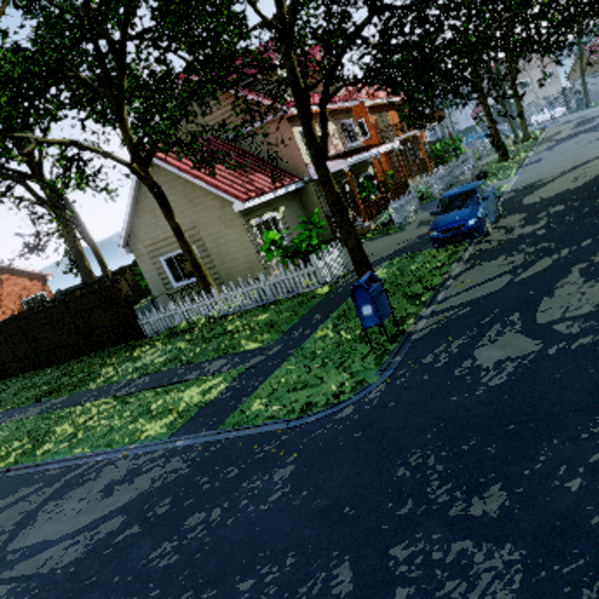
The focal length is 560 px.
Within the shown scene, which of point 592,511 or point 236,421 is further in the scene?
point 236,421

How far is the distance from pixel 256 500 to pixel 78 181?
437 inches

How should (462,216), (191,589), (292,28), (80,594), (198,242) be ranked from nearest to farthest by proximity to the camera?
(191,589)
(80,594)
(292,28)
(462,216)
(198,242)

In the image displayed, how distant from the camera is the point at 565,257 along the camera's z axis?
11.1m

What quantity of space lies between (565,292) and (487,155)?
3968 centimetres

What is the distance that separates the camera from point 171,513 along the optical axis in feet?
24.7

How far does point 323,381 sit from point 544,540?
5.96 metres

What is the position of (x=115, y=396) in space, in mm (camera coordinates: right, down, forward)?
(-4671, 2567, 14944)

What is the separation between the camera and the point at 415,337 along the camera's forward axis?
10212 millimetres

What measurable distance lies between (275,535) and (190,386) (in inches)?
293

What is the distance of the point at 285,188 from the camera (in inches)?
970

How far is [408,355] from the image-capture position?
9482mm

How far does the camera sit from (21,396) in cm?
2022

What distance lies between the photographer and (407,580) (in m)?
4.47

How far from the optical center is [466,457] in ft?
19.0

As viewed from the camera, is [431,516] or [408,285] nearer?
[431,516]

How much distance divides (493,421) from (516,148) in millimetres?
40412

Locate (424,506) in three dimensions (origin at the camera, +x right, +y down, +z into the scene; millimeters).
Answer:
(1256, 2065, 5314)

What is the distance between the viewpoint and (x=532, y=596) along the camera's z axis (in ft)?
12.4

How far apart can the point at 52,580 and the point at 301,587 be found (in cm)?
382

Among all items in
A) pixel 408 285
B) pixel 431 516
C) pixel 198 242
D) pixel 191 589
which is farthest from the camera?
pixel 198 242

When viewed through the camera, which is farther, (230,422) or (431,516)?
(230,422)

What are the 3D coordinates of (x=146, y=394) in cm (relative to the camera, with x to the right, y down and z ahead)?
(-365, 238, 1400)
